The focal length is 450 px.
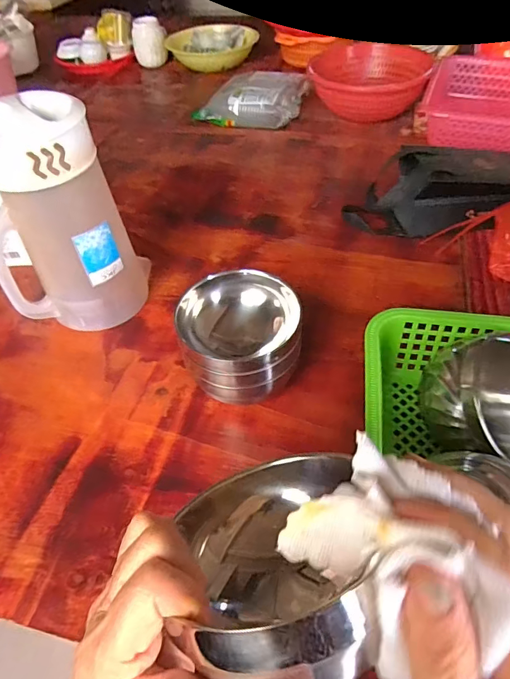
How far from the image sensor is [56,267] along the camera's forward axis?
1.763 ft

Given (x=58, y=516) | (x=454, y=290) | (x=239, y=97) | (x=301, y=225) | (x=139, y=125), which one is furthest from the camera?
(x=139, y=125)

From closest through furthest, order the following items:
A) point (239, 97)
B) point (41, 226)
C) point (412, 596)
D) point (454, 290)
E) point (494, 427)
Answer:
point (412, 596) < point (494, 427) < point (41, 226) < point (454, 290) < point (239, 97)

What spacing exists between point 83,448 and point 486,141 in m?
0.819

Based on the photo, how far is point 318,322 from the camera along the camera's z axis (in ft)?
1.859

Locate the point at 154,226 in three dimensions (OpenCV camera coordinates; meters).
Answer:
(-0.166, -0.189, 0.742)

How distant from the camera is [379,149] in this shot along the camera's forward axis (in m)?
0.871

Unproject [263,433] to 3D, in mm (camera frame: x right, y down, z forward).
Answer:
(9, 100, 474)

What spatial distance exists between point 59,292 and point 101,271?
0.068 meters

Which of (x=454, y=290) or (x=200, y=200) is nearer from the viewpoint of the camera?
(x=454, y=290)

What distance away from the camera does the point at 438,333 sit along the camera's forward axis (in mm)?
467

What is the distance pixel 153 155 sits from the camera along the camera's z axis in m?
0.913

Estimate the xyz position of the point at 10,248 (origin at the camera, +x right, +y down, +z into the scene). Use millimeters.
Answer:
(-370, -138, 677)

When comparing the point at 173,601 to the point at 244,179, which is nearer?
the point at 173,601

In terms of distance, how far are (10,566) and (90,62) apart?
55.29 inches

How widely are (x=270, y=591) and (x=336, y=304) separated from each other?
426 millimetres

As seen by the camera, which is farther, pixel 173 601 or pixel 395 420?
pixel 395 420

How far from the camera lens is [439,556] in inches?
6.17

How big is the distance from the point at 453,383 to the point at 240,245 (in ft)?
1.287

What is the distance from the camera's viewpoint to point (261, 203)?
772mm

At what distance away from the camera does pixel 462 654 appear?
151 millimetres

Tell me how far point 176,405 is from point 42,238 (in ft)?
0.804

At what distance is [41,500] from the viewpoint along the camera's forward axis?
0.441 meters
